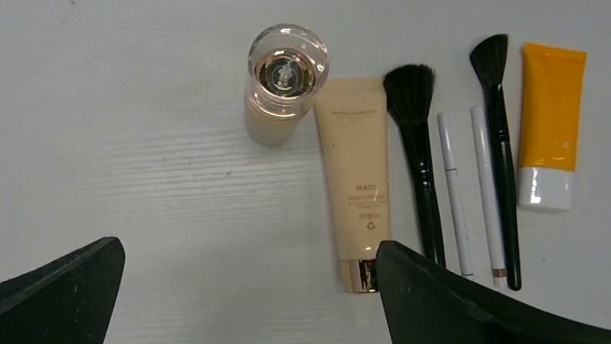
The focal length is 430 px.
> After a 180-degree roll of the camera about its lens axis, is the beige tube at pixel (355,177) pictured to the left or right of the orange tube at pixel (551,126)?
right
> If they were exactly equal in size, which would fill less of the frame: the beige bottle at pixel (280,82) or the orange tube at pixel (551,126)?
the orange tube
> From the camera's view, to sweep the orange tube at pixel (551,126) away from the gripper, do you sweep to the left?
no
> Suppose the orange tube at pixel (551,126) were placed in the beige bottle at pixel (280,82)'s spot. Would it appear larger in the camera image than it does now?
yes
